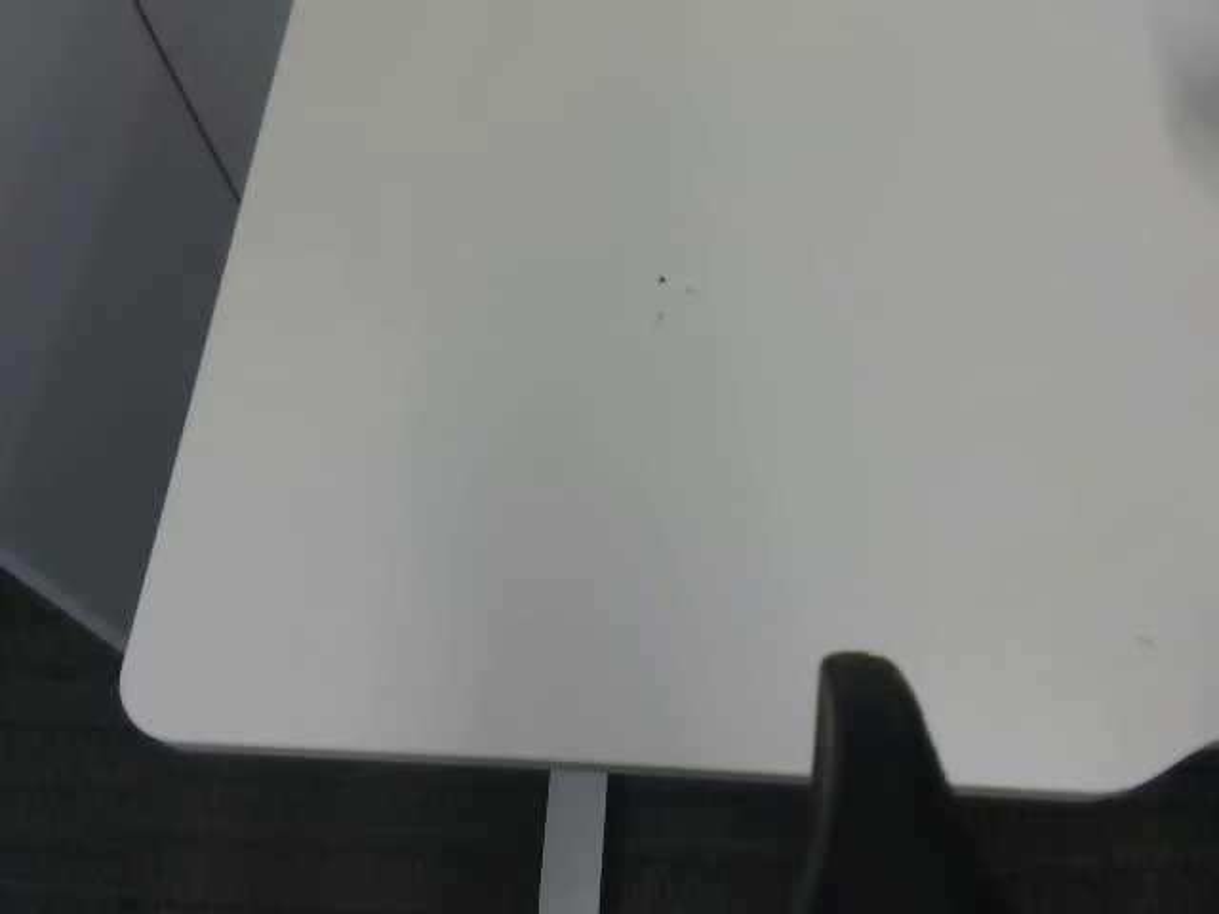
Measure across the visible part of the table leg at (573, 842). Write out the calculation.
Real size: about 6.5 cm
Endpoints: (544, 841), (603, 844)
Apparent size = sqrt((603 - 544)^2 + (844 - 841)^2) = 59 px
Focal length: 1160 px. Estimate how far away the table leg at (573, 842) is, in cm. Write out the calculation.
Depth = focal length * real size / apparent size = 1160 * 6.5 / 59 = 127.8 cm
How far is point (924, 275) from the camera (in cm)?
56.0
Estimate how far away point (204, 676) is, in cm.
49.6
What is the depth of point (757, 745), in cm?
46.8
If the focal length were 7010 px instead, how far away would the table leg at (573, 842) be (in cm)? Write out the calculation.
Depth = focal length * real size / apparent size = 7010 * 6.5 / 59 = 772.3 cm
